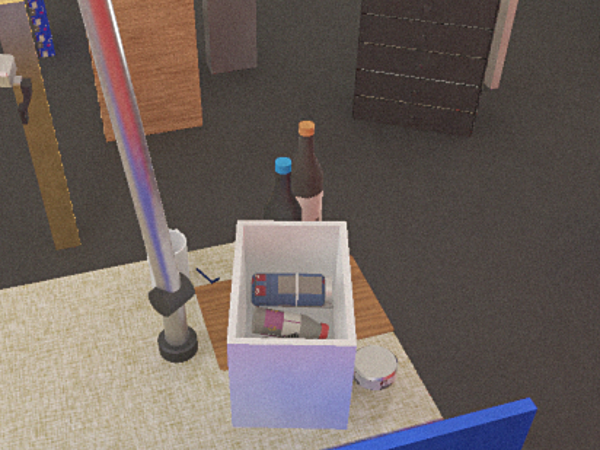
The jar seen at (291,290) and point (409,243) differ in depth, and the closer of them is the jar seen at (291,290).
The distance of the bottle seen at (287,324) from the can seen at (375,367) is about 0.18 m.
The distance of point (158,341) from the jar seen at (291,290) is about 0.29 m.
The z-distance from the camera to the can seen at (375,367) is 1.35 m.
The estimated depth of the bottle seen at (287,324) from the camera is 1.30 m.
